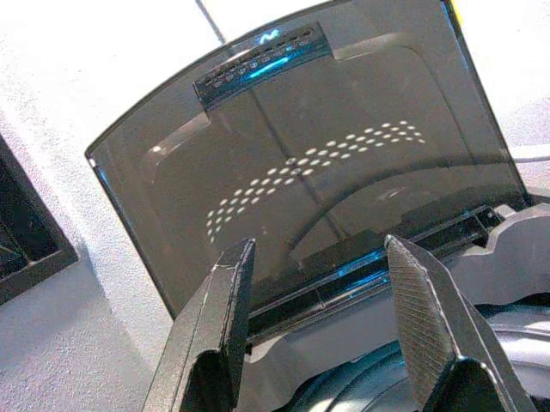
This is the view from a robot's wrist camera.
Would you say the open smoked lid near [336, 172] or point [72, 106] is farther from the camera?
That would be point [72, 106].
Which lies at a shorter distance from the camera: point [452, 83] or point [485, 397]?
Point [485, 397] sits closer.
Please report the distance between the lens and point [529, 218].
Maybe 34.3 centimeters.
